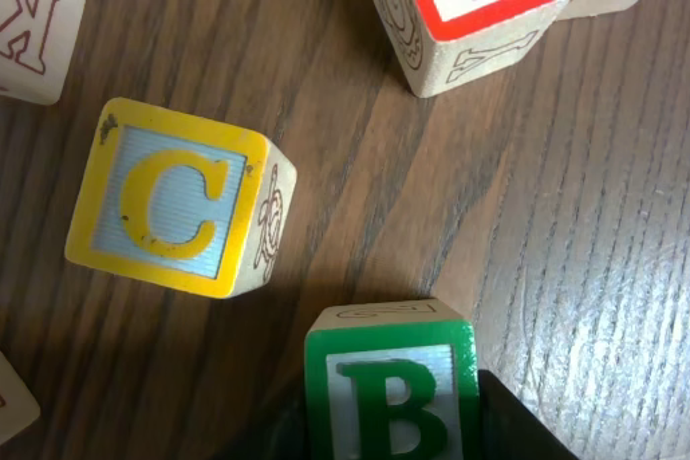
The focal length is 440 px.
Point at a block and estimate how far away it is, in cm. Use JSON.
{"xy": [190, 180], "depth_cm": 7.5}
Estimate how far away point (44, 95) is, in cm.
10.1
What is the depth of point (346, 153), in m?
0.108
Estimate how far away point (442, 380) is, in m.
0.076
